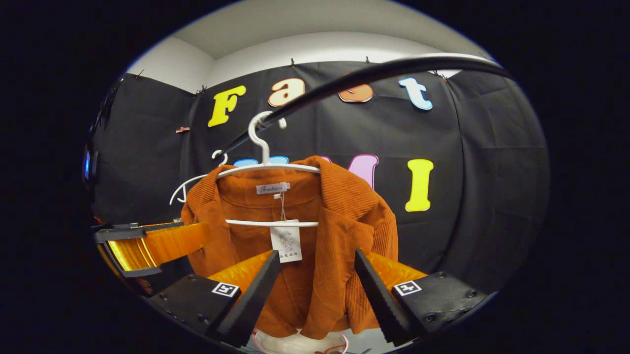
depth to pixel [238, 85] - 79.2 centimetres
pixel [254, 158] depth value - 78.8 centimetres
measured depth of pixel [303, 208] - 24.3 centimetres
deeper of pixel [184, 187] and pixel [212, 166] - Pixel [212, 166]
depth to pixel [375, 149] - 71.6 centimetres
